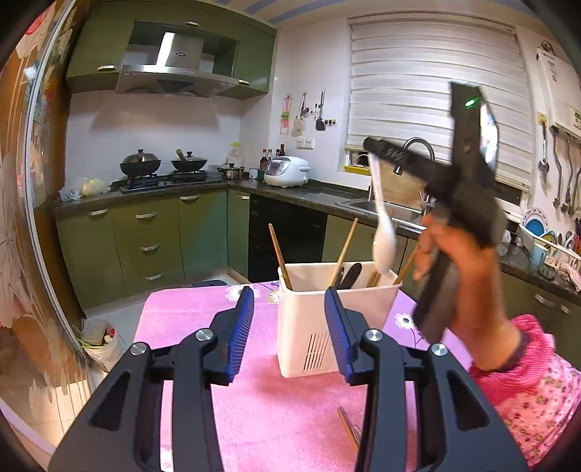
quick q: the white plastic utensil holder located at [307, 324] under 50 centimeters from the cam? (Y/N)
Y.
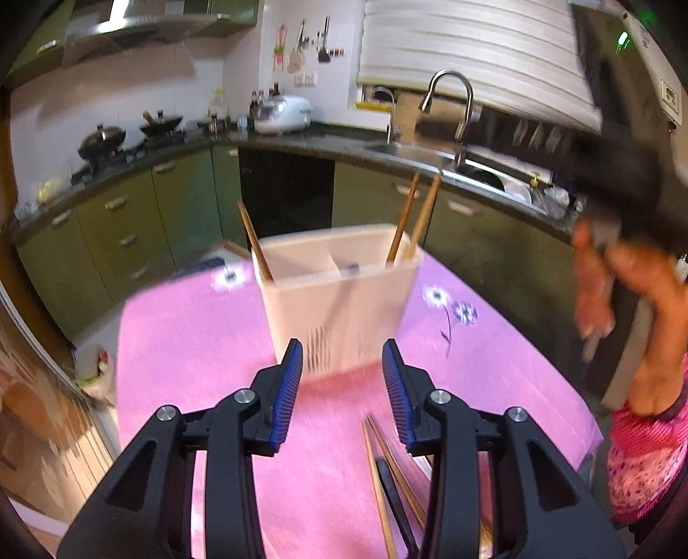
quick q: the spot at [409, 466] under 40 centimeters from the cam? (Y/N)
Y.
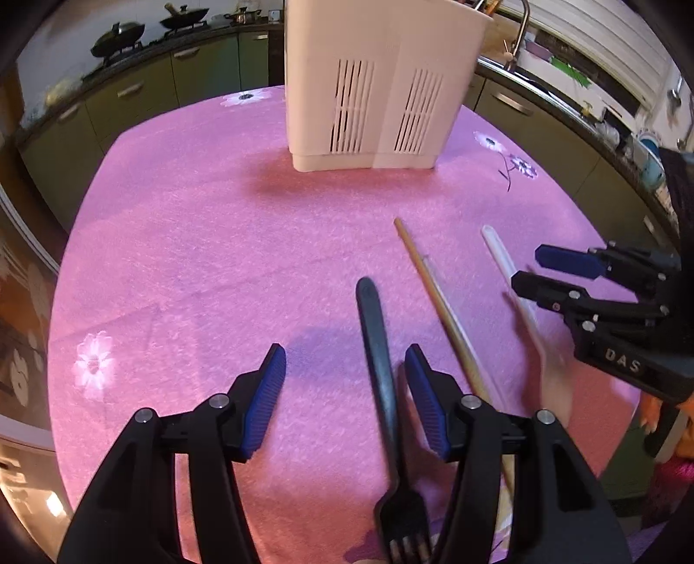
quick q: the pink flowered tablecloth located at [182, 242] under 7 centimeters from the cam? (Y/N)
N.
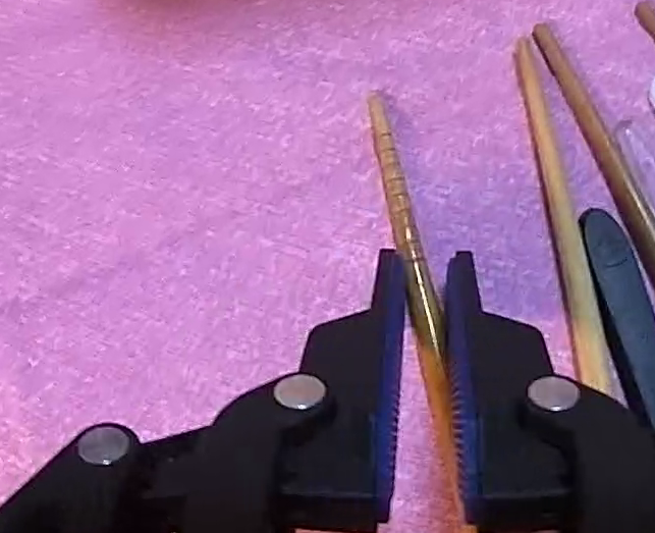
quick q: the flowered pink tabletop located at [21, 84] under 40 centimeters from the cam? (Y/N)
Y.
